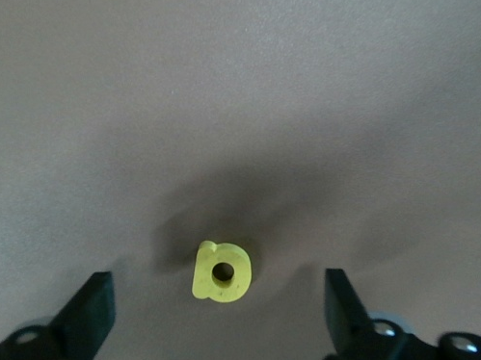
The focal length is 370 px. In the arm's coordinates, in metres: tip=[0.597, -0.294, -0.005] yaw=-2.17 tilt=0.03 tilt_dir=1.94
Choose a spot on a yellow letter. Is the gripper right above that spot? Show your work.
Yellow letter: at (220, 270)
Going straight down, the gripper lands at: (220, 279)
Error right in the picture ≈ 0.000 m
Error up in the picture ≈ 0.002 m
Picture right, in the arm's axes = (cos(yaw), sin(yaw)) = (cos(-2.17), sin(-2.17)) = (-0.564, -0.826)
Picture up, in the arm's axes = (-sin(yaw), cos(yaw)) = (0.826, -0.564)
Move = error right * picture right + error up * picture up = 0.000 * (-0.564, -0.826) + 0.002 * (0.826, -0.564) = (0.002, -0.001) m
Target = tip + move = (0.597, -0.294) + (0.002, -0.001) = (0.599, -0.295) m
Distance to move = sqrt(0.002^2 + (-0.001)^2) = 0.002 m
Lined up (within 0.02 m)? 0.002 < 0.02, so yes
